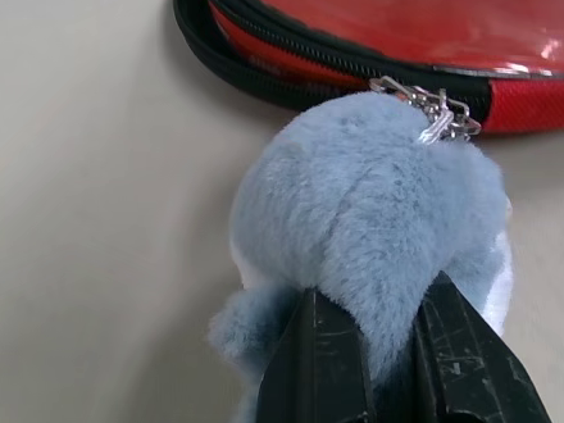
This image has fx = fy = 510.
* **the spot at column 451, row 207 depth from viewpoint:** 3.3 in
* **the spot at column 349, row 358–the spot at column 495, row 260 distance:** 1.7 in
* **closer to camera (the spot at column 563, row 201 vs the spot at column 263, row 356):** The spot at column 263, row 356
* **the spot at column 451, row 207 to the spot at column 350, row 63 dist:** 3.4 in
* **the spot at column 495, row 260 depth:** 3.7 in
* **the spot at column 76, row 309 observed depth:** 6.2 in
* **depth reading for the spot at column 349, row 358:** 2.5 in
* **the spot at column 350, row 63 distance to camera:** 6.1 in
